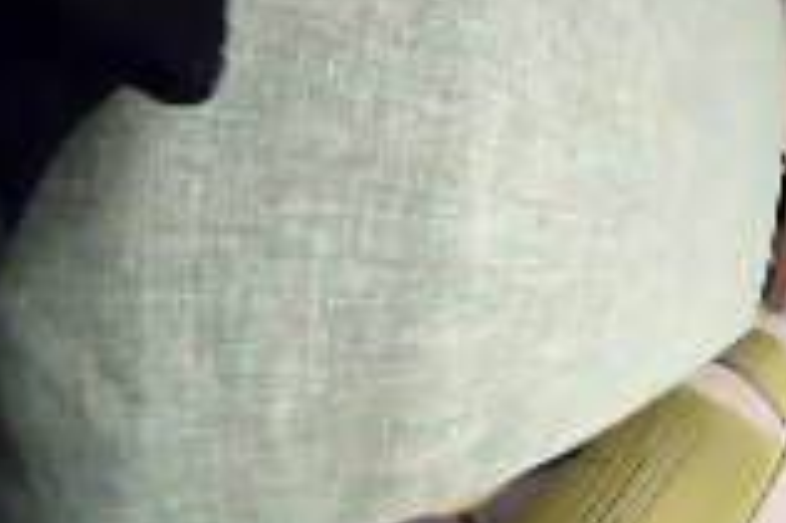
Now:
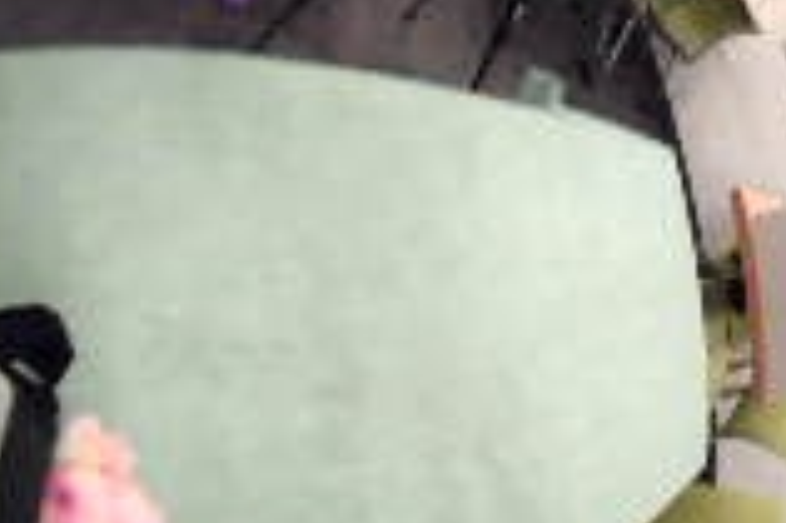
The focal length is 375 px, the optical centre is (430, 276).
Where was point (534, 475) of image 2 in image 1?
[648, 79]
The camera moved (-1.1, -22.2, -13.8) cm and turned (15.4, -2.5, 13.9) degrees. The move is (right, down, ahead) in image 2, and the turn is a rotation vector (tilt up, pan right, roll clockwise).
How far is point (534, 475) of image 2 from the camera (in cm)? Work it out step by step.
Match in image 1: (648, 79)
Lens distortion: too large to triangulate
Depth by eye ≈ 27.5 cm
